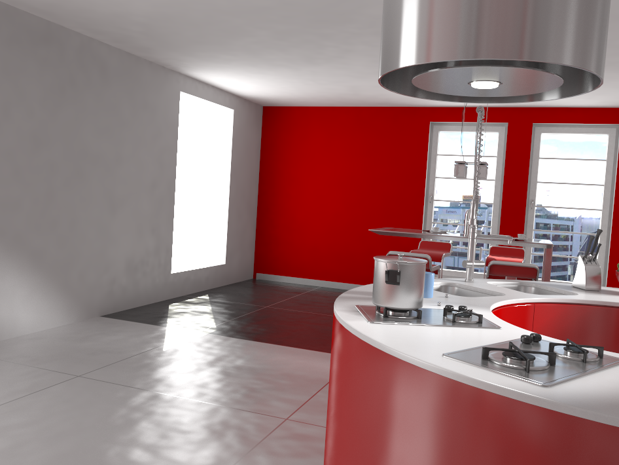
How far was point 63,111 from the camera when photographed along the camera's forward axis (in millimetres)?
5002

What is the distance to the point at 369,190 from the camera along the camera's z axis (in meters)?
8.15

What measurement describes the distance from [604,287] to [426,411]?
222cm

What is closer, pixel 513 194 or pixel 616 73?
pixel 616 73

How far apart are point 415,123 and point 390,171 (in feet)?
2.38

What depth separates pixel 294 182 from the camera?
8535mm

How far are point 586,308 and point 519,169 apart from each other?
5.04 metres

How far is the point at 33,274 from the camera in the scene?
4849 mm

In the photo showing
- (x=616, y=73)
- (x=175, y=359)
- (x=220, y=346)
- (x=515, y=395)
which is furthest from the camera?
(x=616, y=73)

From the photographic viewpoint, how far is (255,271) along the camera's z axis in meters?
8.81

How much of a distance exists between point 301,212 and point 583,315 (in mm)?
5978

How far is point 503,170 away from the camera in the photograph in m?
7.64

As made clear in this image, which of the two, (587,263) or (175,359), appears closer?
(587,263)

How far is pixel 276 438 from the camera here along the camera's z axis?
307 centimetres

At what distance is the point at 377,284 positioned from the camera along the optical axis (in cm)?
201

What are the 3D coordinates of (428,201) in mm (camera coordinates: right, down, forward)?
(1641, -427, 7970)

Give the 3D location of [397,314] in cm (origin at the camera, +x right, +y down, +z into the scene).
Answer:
(31, 28, 202)

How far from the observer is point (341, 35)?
469 centimetres

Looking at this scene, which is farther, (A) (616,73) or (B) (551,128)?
(B) (551,128)

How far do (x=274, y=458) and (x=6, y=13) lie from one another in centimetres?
381

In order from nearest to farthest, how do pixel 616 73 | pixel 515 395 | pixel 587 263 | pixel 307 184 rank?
1. pixel 515 395
2. pixel 587 263
3. pixel 616 73
4. pixel 307 184

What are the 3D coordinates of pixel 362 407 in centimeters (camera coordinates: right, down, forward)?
(16, 52, 174)

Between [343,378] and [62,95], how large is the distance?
13.6 feet
